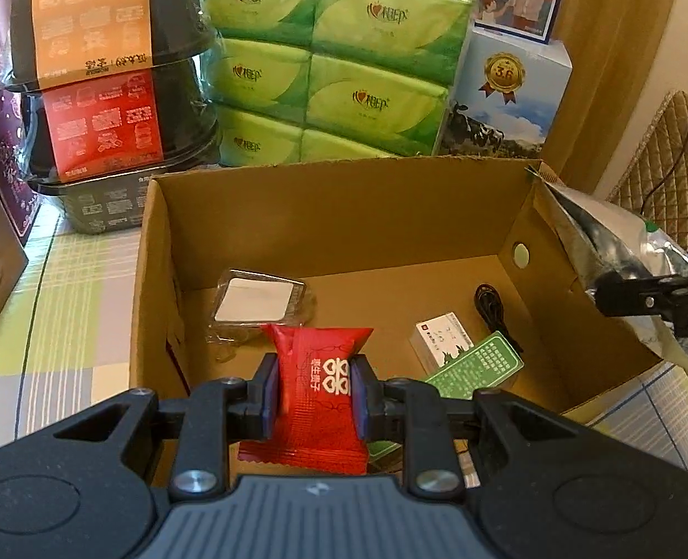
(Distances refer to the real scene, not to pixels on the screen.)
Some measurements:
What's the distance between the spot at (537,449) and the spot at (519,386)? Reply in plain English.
As the crow flies, the spot at (537,449) to the spot at (519,386) is 29.9 centimeters.
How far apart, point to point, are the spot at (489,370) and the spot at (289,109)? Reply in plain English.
The distance separating the spot at (489,370) and the spot at (289,109) is roughly 30.2 centimeters.
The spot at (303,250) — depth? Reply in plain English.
From the viewpoint of this photo, the spot at (303,250) is 34.7 centimeters away.
